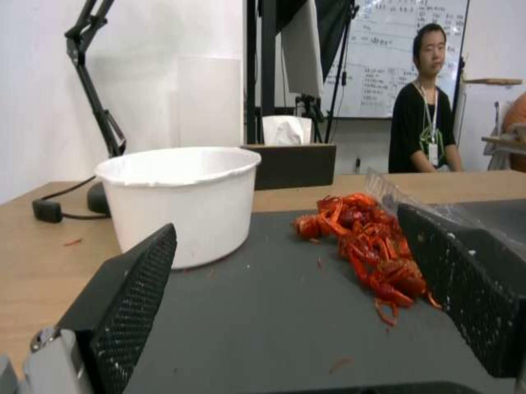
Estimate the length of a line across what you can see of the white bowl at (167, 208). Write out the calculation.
Real size ≈ 18.2 cm
Edge pixels: (111, 213), (252, 202)
Size in the image = √((252 − 111)² + (213 − 202)²) = 141 px
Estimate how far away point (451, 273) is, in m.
0.09
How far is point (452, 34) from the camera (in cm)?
251.3
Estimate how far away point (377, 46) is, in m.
2.44
